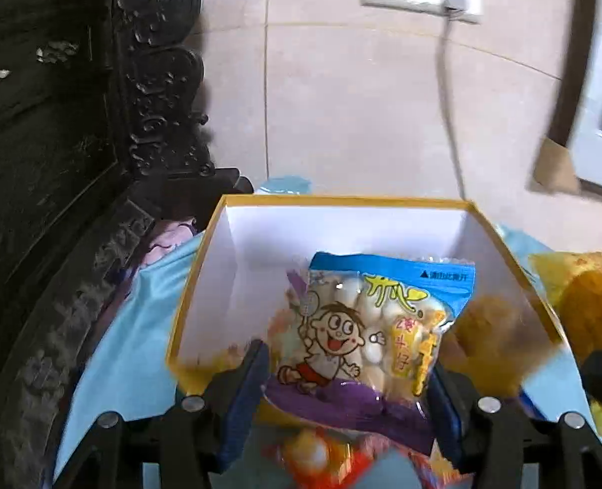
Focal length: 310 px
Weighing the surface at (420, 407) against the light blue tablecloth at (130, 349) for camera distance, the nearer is the surface at (420, 407).
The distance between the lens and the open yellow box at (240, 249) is 16.3 inches.
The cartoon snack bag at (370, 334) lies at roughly 3.9 inches from the camera.
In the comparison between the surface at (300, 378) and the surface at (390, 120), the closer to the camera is the surface at (300, 378).
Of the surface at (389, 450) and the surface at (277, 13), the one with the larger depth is the surface at (277, 13).
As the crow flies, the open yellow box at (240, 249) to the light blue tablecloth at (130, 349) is 7.8 inches.
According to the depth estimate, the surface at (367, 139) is 17.8 inches from the camera.
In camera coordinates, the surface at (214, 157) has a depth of 19.4 inches.
